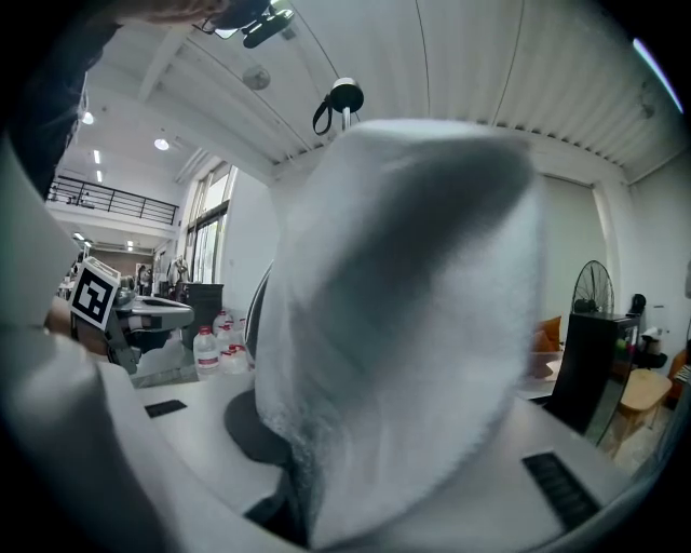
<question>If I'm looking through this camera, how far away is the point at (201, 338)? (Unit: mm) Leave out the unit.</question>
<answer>1143</answer>
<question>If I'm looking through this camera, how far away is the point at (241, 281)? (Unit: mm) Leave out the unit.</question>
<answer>2199</answer>
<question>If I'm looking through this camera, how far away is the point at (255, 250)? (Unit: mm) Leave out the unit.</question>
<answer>2105</answer>
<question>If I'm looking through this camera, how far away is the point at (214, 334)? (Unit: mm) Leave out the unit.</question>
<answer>1474</answer>
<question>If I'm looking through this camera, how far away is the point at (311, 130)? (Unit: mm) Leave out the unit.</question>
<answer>1423</answer>
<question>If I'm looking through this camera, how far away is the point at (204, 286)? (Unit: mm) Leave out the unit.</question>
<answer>1663</answer>
